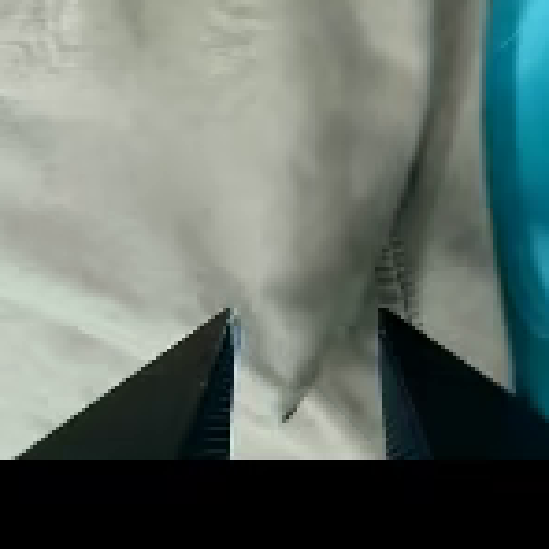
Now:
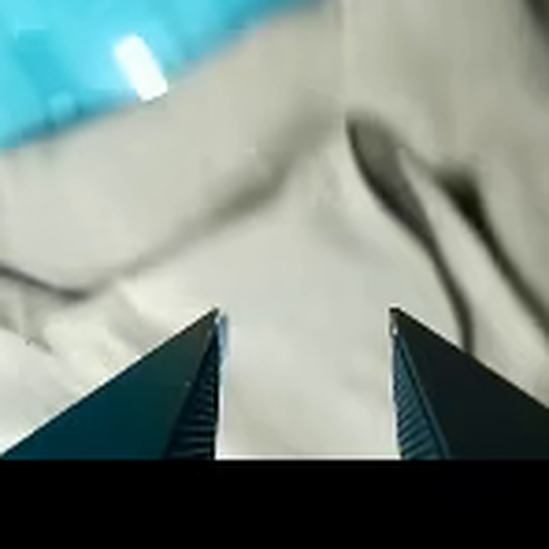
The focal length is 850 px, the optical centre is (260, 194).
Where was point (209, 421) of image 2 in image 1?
on the gripper
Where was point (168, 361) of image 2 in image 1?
on the gripper
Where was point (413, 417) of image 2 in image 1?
on the gripper
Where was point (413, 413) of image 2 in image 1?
on the gripper
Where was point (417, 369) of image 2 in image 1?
on the gripper
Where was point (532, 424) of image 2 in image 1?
on the gripper
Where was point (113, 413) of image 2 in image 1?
on the gripper
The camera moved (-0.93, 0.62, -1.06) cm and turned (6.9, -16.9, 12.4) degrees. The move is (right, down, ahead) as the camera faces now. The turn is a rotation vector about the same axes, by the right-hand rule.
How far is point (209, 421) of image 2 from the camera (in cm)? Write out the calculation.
Match in image 1: it moves with the camera, so can't triangulate
Estimated depth ≈ 18.5 cm
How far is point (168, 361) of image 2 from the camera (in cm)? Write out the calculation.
Match in image 1: it moves with the camera, so can't triangulate
Estimated depth ≈ 16.4 cm
